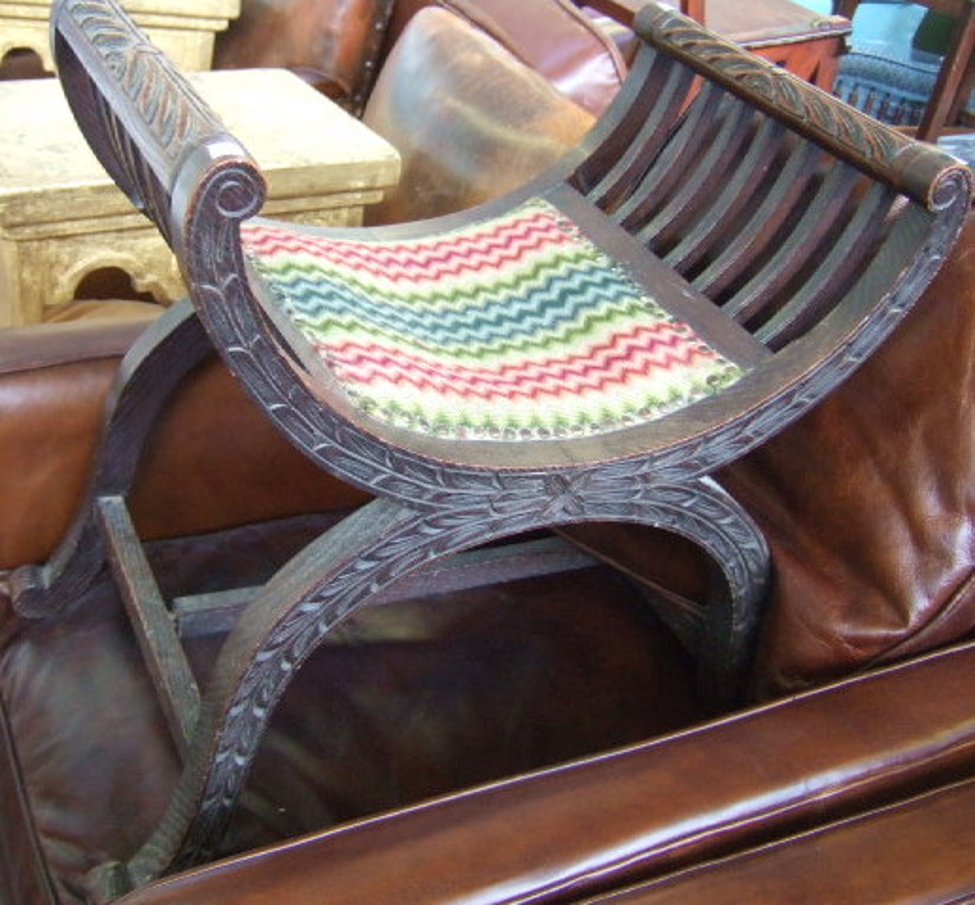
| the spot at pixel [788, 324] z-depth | 54 inches. |
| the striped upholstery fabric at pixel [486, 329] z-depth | 57 inches. |
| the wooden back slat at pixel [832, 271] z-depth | 54 inches. |
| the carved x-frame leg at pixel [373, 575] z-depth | 51 inches. |
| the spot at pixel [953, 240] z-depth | 51 inches. |
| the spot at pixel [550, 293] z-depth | 58 inches. |
